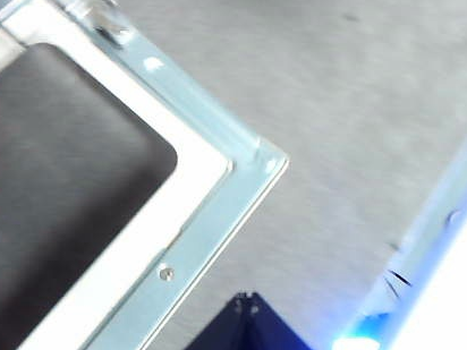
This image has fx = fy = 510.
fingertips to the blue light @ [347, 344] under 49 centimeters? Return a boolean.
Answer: True
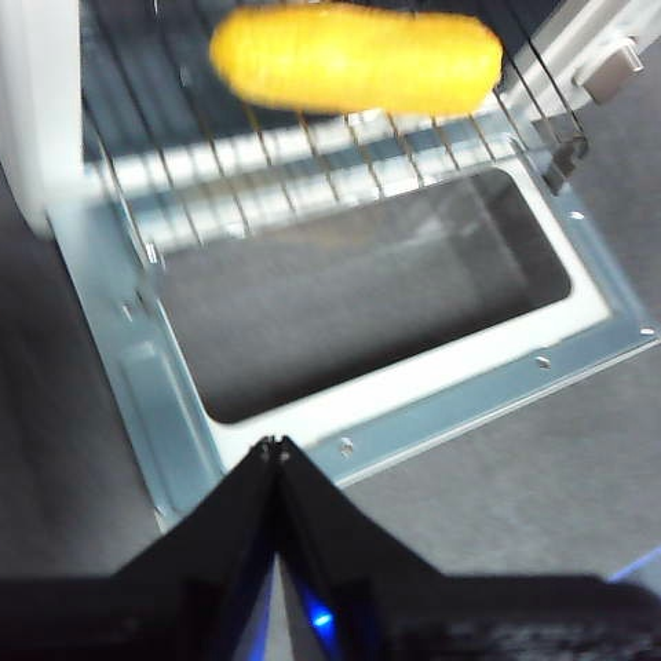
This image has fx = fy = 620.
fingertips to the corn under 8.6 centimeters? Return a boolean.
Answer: False
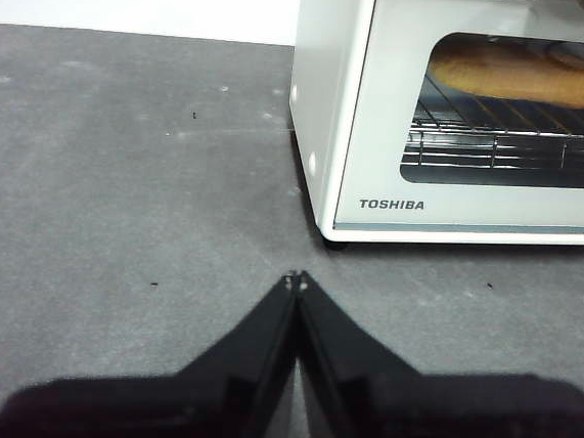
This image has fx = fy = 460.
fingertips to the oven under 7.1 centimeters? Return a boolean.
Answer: False
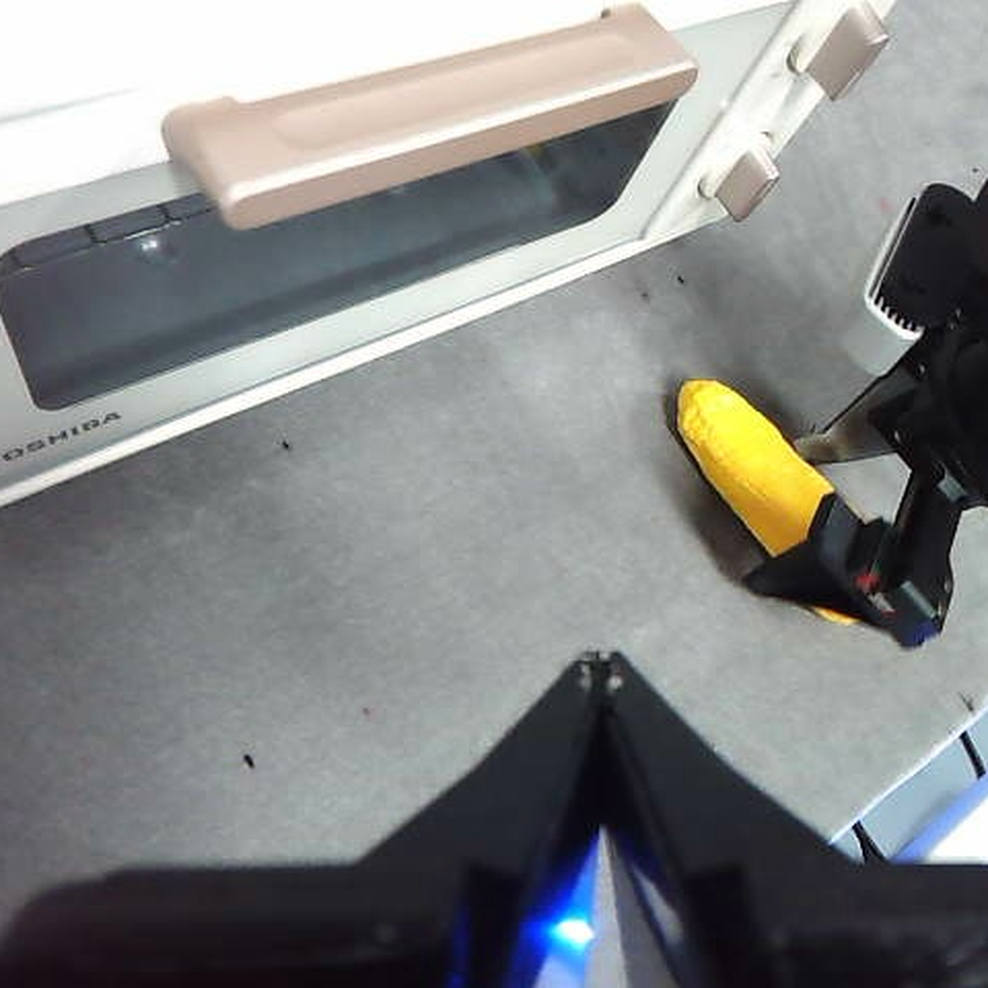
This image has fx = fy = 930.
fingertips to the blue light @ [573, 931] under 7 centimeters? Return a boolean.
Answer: True
